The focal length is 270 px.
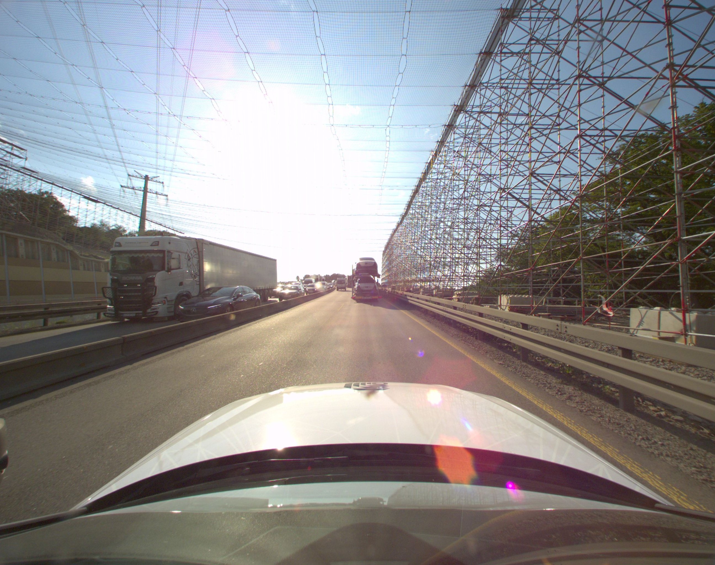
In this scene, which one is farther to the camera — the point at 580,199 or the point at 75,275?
the point at 75,275

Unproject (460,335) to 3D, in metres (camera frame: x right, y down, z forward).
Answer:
(2.81, 1.55, 7.64)

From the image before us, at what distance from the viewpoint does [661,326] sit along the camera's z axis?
6.95 metres

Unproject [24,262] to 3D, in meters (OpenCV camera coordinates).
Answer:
(-56.46, -3.08, 44.62)

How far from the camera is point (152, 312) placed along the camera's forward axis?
36.6 ft

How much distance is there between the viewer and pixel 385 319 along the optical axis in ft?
37.3

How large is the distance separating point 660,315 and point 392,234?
243 feet

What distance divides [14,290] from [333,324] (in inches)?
2503

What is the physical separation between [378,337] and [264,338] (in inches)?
128

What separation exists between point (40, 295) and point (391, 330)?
68092mm

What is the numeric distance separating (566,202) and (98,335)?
638 inches

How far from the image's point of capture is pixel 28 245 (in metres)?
46.5

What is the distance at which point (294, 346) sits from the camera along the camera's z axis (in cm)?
661

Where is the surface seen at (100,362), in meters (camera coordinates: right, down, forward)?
(-4.89, 1.49, 4.99)

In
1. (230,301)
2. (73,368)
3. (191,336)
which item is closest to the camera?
(73,368)

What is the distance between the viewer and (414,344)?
6500mm

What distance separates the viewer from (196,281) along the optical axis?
1363 centimetres

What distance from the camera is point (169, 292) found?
38.4 ft

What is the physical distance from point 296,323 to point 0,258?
6233 cm

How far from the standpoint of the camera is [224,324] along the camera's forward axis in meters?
9.53

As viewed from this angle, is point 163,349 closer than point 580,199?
Yes

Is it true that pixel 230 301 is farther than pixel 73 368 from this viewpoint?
Yes

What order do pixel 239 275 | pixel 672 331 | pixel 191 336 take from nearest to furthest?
pixel 672 331 → pixel 191 336 → pixel 239 275
